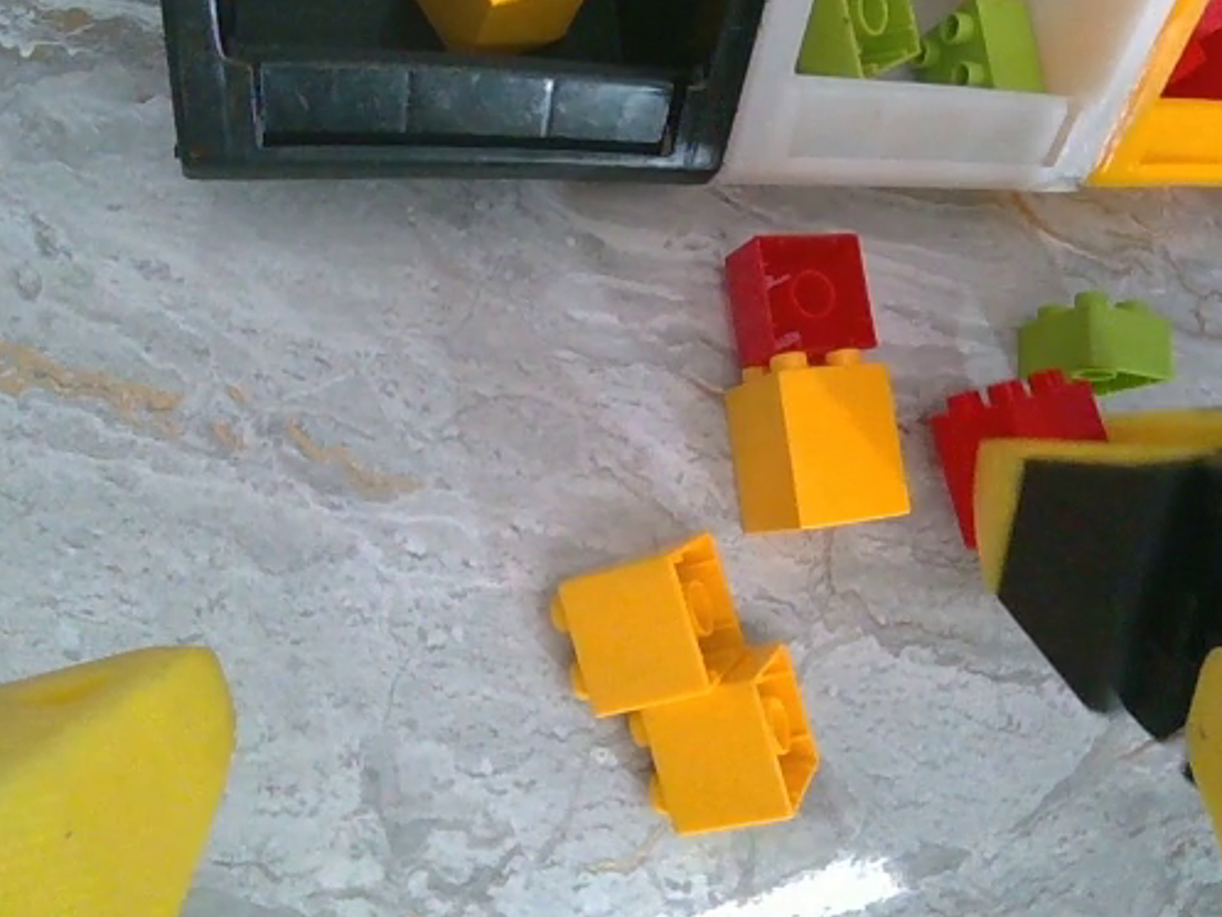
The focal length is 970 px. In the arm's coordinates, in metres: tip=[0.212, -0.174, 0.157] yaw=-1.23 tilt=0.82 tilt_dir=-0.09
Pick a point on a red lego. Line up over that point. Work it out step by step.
Red lego: pixel (795, 288)
Where the gripper would land: (452, 654)
Offset right in the image: about 0.078 m
Offset up in the image: about 0.090 m
Image right, in the arm's axes = (cos(yaw), sin(yaw)) = (cos(-1.23), sin(-1.23)) = (0.334, -0.942)
Image up, in the arm's axes = (-sin(yaw), cos(yaw)) = (0.942, 0.334)
Move = offset right * image right + offset up * image up = 0.078 * (0.334, -0.942) + 0.090 * (0.942, 0.334) = (0.111, -0.043) m
Target = tip + move = (0.212, -0.174) + (0.111, -0.043) = (0.323, -0.217) m
Length of the move = sqrt(0.111^2 + (-0.043)^2) = 0.119 m
Lined up before moving (within 0.02 m)? 0.119 >= 0.02, so no
